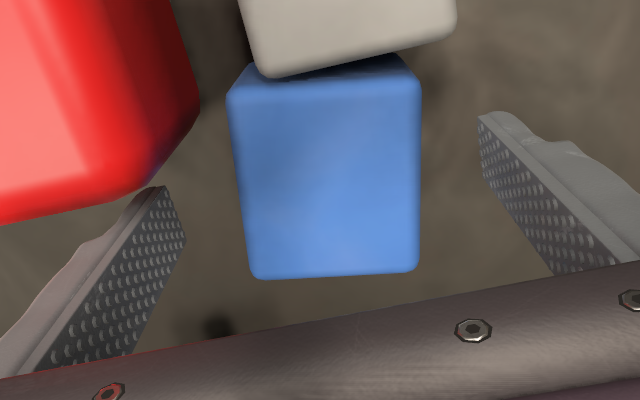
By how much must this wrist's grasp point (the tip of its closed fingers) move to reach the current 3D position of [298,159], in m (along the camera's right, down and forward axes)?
(-0.009, -0.007, -0.012)

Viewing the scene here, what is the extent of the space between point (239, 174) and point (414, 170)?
60 mm

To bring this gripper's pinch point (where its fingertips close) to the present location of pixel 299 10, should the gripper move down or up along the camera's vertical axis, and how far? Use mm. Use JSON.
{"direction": "up", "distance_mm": 50}

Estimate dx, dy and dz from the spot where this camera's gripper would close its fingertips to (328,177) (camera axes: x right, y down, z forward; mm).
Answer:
(2, -1, -9)

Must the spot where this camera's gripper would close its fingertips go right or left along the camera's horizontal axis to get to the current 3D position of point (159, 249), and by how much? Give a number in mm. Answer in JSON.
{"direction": "left", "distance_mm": 54}

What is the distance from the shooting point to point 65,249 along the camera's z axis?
253 millimetres

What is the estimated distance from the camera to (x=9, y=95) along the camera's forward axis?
13.0 cm

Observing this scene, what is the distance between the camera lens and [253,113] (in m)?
0.17

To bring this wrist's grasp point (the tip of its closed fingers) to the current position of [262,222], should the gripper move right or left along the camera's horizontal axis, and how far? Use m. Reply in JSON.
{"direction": "left", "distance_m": 0.022}

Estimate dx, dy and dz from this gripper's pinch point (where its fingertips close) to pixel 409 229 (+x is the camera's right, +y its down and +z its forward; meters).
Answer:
(0.031, 0.017, 0.000)

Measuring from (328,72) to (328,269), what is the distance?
71mm

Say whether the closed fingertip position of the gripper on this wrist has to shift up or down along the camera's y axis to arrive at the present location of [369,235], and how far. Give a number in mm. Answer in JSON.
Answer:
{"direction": "down", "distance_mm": 19}

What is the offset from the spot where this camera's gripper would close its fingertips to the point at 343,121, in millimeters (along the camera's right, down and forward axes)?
(6, -19, -17)

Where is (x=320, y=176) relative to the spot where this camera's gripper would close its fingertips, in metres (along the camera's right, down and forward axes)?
(-0.001, -0.001, -0.009)

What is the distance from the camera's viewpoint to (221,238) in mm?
250

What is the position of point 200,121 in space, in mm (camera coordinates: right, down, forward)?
(-52, -34, 225)

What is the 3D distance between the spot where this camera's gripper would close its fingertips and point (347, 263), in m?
0.03

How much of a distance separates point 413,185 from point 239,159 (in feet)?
0.20

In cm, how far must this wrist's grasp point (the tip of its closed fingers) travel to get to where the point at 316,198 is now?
0.9

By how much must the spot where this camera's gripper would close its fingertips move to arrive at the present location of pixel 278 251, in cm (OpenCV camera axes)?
(-1.6, 2.5, 0.3)
